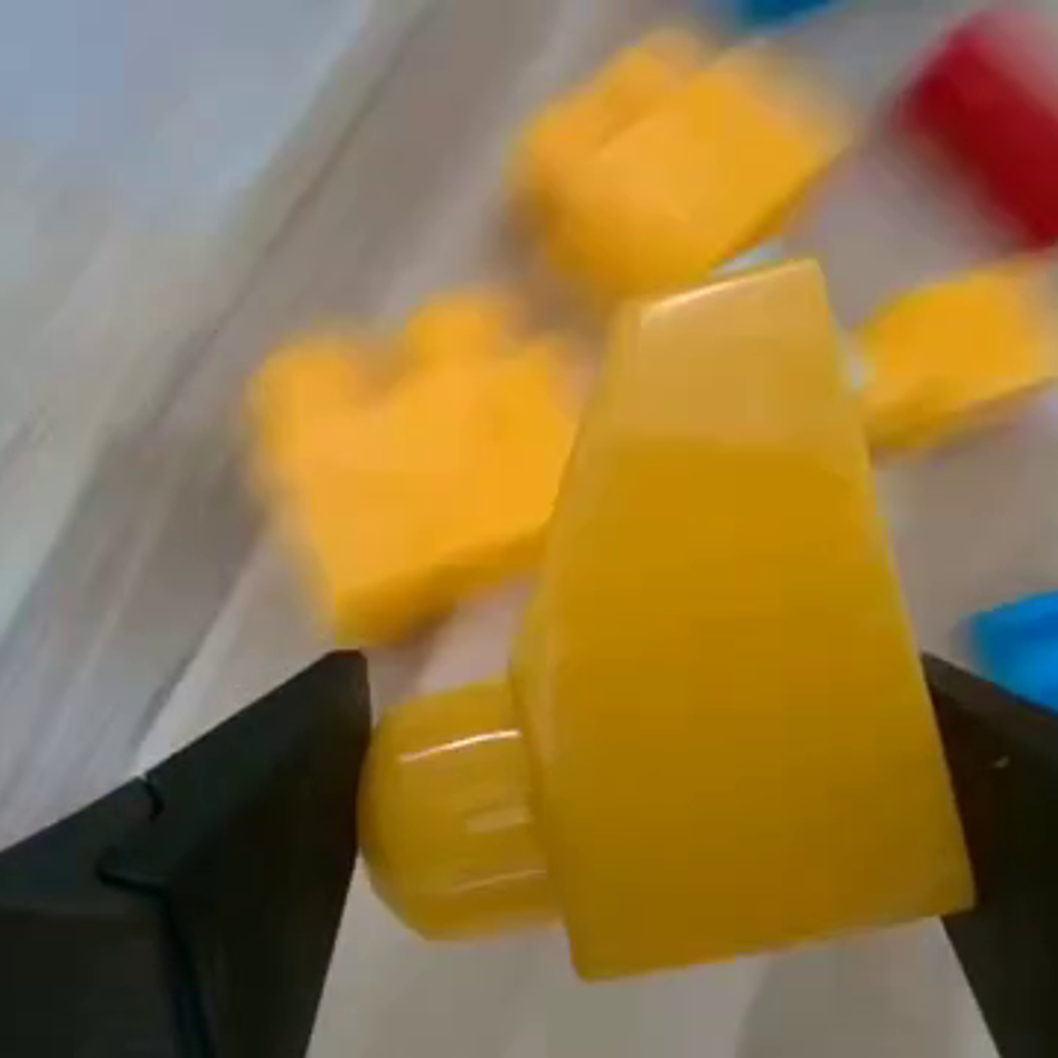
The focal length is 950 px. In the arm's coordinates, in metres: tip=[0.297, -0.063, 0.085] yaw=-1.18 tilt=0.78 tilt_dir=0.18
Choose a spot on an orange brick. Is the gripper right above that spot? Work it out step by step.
Orange brick: at (724, 636)
Where the gripper would land: (640, 703)
Error right in the picture ≈ 0.000 m
Error up in the picture ≈ 0.000 m
Picture right, in the arm's axes = (cos(yaw), sin(yaw)) = (cos(-1.18), sin(-1.18)) = (0.381, -0.925)
Picture up, in the arm's axes = (-sin(yaw), cos(yaw)) = (0.925, 0.381)
Move = error right · picture right + error up · picture up = 0.000 · (0.381, -0.925) + 0.000 · (0.925, 0.381) = (0.000, 0.000) m
Goal = tip + move = (0.297, -0.063) + (0.000, 0.000) = (0.297, -0.063) m
Length of the move = √(0.000² + 0.000²) = 0.000 m
Lined up (within 0.02 m)? 0.000 < 0.02, so yes
